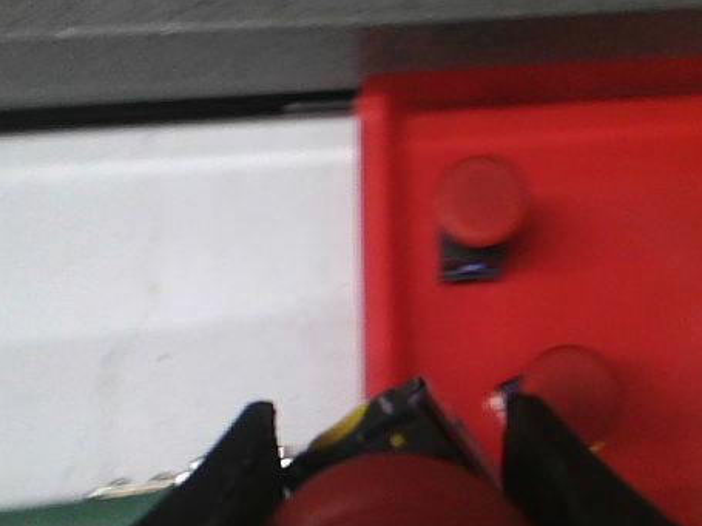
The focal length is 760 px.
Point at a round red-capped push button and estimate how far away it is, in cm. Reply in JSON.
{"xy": [482, 195], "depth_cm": 30.0}
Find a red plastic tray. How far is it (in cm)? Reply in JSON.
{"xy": [701, 244], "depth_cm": 37.2}
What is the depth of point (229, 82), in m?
0.372
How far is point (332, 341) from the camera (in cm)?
36.2
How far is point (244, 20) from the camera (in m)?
0.305
